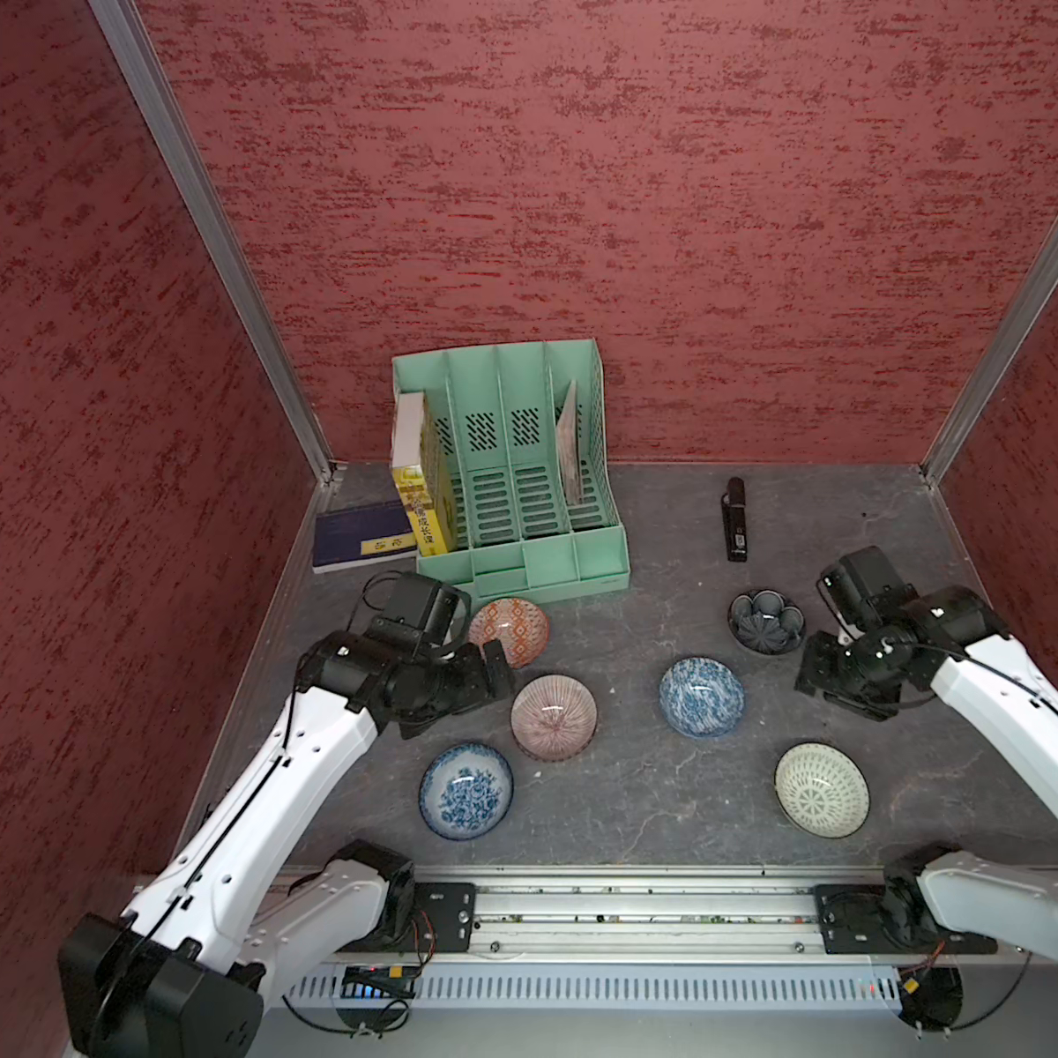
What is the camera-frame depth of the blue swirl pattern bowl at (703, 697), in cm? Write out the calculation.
Real size ≈ 12.3 cm
Edges: (659, 697), (747, 697)
Apparent size = 747 − 659 = 88 px
Focal length ≈ 640 px
Depth = focal length × real size / apparent size = 640 × 12.3 / 88 = 89.5 cm
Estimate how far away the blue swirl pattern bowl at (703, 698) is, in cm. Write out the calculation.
Real size ≈ 10.9 cm
Edges: (703, 658), (703, 737)
Apparent size = 737 − 658 = 79 px
Depth = focal length × real size / apparent size = 640 × 10.9 / 79 = 88.3 cm
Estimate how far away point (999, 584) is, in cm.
108.2
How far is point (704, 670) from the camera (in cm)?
92.3
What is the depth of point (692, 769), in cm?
87.2
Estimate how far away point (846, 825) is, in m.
0.796
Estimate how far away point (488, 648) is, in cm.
72.1
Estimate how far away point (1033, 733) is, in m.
0.463
